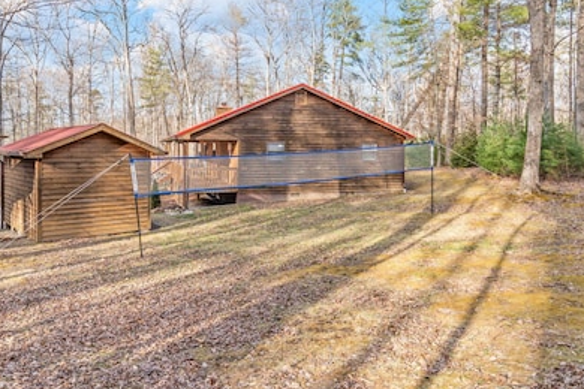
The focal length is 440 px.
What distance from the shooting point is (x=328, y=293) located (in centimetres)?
667

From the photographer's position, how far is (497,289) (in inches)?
260

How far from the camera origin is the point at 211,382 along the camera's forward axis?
410 centimetres

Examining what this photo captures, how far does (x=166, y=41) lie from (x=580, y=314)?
107 ft

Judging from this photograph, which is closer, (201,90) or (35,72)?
(35,72)

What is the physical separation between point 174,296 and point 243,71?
33.3 meters

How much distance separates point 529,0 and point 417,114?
26423 mm

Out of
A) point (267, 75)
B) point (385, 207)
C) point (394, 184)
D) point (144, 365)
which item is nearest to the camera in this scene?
point (144, 365)

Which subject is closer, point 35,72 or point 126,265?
point 126,265

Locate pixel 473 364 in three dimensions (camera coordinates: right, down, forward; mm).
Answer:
(1626, 1530, 4460)

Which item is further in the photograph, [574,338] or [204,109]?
[204,109]

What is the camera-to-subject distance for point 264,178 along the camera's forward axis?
617 inches

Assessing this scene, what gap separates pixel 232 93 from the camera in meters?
39.8

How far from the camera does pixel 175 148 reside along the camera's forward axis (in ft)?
64.1

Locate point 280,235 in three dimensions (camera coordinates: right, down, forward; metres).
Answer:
(-0.33, 0.98, 11.04)

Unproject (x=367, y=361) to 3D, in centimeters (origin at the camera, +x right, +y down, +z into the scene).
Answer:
(69, 159, 455)

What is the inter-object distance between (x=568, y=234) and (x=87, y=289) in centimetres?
903

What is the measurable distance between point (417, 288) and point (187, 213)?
9.50 metres

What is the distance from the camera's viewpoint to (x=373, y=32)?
3240 cm

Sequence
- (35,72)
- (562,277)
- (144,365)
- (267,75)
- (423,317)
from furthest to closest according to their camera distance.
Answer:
(267,75), (35,72), (562,277), (423,317), (144,365)

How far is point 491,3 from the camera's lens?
70.5 ft

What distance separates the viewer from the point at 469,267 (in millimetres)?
7785

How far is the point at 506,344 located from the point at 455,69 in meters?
19.8
